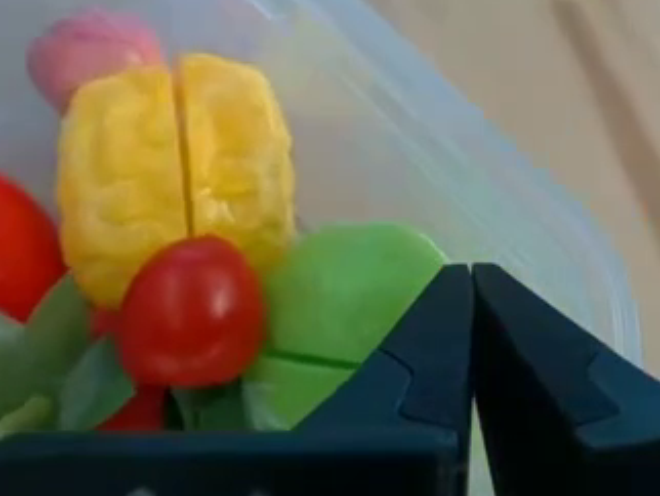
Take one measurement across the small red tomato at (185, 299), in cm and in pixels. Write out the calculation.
Actual size ≈ 2.5 cm
Opposite edges: (172, 247), (207, 386)
Apparent size = √((207 − 172)² + (386 − 247)²) = 143 px
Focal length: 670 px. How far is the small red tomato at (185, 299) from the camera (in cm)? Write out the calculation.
Distance = focal length × actual size ÷ apparent size = 670 × 2.5 ÷ 143 = 11.7 cm
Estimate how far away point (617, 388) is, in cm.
6.5
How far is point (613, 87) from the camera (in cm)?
19.0
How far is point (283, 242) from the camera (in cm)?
12.9
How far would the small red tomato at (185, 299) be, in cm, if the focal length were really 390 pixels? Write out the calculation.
Distance = focal length × actual size ÷ apparent size = 390 × 2.5 ÷ 143 = 6.8 cm
